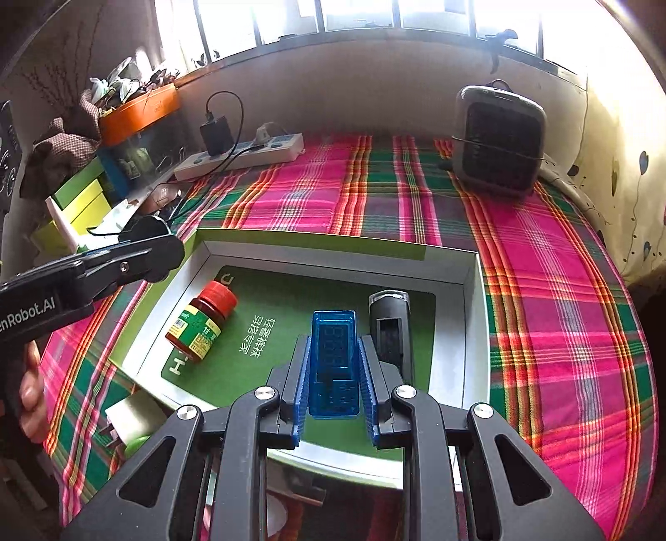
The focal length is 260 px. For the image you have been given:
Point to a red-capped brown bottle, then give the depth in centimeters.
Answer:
(203,322), 15.5 centimeters

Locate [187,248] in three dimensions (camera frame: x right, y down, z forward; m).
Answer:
(-0.133, -0.028, 0.209)

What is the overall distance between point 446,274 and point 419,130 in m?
0.370

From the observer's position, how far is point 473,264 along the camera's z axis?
160mm

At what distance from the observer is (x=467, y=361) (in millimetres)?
140

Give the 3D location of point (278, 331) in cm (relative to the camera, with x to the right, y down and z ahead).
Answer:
(-3.7, 3.7, 17.5)

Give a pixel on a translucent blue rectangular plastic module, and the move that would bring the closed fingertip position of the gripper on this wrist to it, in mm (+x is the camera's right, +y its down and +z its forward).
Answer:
(334, 366), offset (0, 3, -18)

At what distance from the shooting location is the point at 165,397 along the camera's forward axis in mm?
145

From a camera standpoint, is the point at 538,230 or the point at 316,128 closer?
the point at 538,230

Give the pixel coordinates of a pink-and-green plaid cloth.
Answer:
[554,291]

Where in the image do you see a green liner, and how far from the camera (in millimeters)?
(284,298), 194 millimeters

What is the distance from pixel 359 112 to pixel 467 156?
26.2 cm

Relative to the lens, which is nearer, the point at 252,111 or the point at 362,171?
the point at 362,171

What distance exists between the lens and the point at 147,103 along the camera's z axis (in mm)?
346

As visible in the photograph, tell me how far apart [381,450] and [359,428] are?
19mm

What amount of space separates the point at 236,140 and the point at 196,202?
0.264 meters

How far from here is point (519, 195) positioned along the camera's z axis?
247mm

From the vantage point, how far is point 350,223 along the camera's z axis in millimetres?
248

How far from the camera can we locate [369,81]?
0.362m

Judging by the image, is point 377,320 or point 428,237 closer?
point 377,320

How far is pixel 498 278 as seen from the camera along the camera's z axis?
0.182 meters
